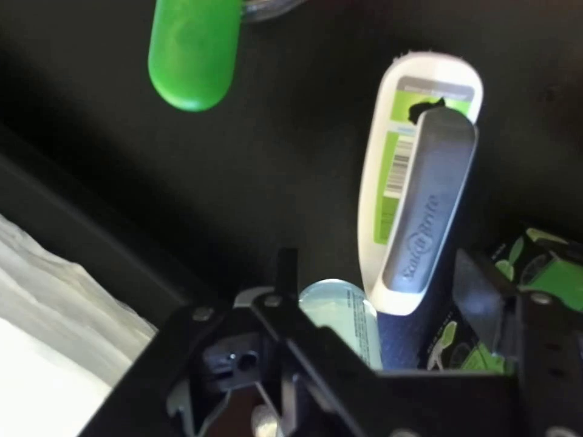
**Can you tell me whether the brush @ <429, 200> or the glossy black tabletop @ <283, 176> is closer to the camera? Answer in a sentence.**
Comparing the brush @ <429, 200> and the glossy black tabletop @ <283, 176>, the smaller distance from the camera belongs to the brush.

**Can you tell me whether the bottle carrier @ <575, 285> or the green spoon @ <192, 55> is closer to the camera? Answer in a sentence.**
Comparing the bottle carrier @ <575, 285> and the green spoon @ <192, 55>, the smaller distance from the camera belongs to the green spoon.

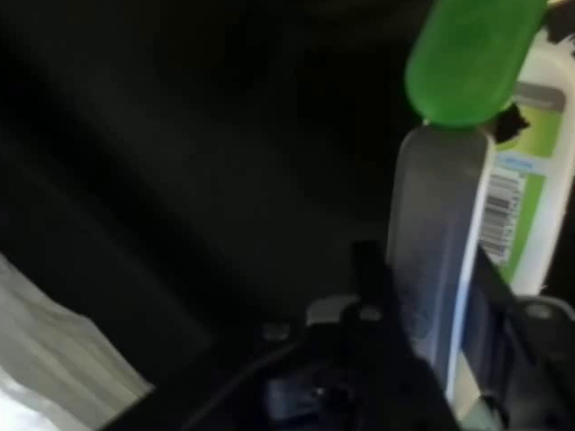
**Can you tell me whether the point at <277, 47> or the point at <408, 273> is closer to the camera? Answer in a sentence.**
Comparing the point at <277, 47> and the point at <408, 273>, the smaller distance from the camera belongs to the point at <408, 273>.

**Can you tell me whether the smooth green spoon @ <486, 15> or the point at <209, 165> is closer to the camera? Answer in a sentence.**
Comparing the smooth green spoon @ <486, 15> and the point at <209, 165>, the smaller distance from the camera belongs to the smooth green spoon @ <486, 15>.

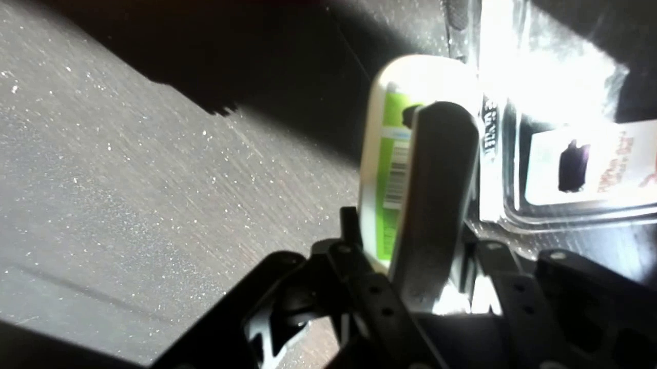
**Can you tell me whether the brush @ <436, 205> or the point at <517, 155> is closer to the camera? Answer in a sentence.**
Comparing the brush @ <436, 205> and the point at <517, 155>, the smaller distance from the camera belongs to the brush @ <436, 205>.

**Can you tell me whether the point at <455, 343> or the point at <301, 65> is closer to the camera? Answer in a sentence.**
Comparing the point at <455, 343> and the point at <301, 65>, the smaller distance from the camera belongs to the point at <455, 343>.

